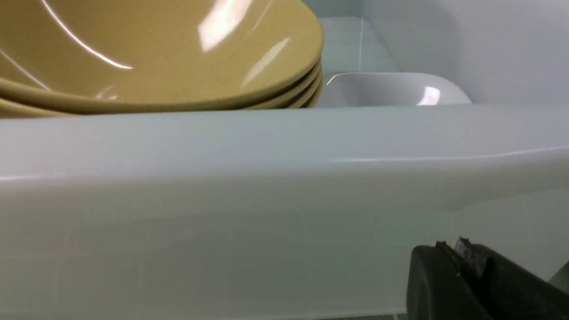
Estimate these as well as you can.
Estimate the distance that separates pixel <420, 92> and pixel <51, 72>.
A. 26.9 centimetres B. 48.6 centimetres
A
From where this photo was taken, how far away is pixel <339, 50>?
A. 51.3 centimetres B. 112.7 centimetres
A
Guess how far pixel <420, 92> is from the lens.
A. 18.5 centimetres B. 33.9 centimetres C. 10.1 centimetres
B
pixel <523, 18> vs pixel <467, 62>, which is further away
A. pixel <523, 18> B. pixel <467, 62>
B
Along the viewing direction, how far away is pixel <145, 5>?
A. 16.6 centimetres B. 3.8 centimetres C. 7.9 centimetres D. 34.7 centimetres
D
Please report the distance between the lens and pixel <51, 72>.
A. 20.9 centimetres B. 30.0 centimetres
B
From where this photo was taken, how far away is pixel <82, 19>?
A. 66.4 centimetres B. 32.8 centimetres
B
